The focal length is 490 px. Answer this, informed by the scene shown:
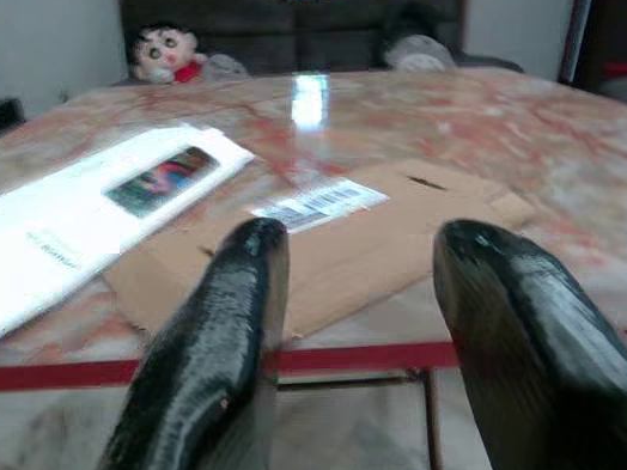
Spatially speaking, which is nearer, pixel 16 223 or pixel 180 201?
pixel 16 223

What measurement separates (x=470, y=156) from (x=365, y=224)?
0.717ft

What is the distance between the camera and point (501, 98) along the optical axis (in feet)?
2.48

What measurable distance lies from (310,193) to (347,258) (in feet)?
0.36

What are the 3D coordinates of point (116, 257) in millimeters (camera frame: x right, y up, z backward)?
(-135, -16, -327)

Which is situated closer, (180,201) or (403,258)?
(403,258)

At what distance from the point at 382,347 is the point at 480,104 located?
1.897ft

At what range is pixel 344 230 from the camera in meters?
0.34

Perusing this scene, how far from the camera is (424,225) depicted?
34.5 centimetres

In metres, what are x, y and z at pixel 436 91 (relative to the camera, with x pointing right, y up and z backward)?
(0.204, 0.239, -0.823)

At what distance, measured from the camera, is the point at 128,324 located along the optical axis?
0.868 ft

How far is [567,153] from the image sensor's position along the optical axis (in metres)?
0.51

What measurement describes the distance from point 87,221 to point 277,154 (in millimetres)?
242

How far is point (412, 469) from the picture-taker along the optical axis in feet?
3.17

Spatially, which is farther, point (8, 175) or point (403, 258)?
point (8, 175)

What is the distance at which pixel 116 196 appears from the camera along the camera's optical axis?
367 mm

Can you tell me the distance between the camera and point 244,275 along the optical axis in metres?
0.07
